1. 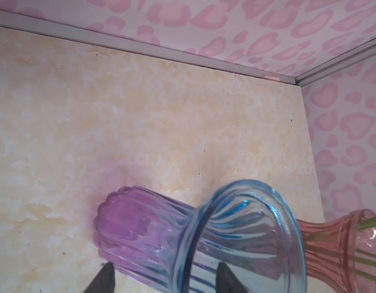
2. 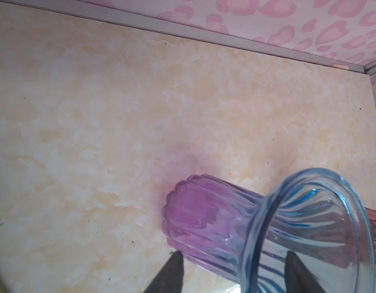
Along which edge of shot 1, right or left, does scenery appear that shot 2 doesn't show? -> right
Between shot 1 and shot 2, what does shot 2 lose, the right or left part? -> right
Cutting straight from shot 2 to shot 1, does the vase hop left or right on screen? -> left
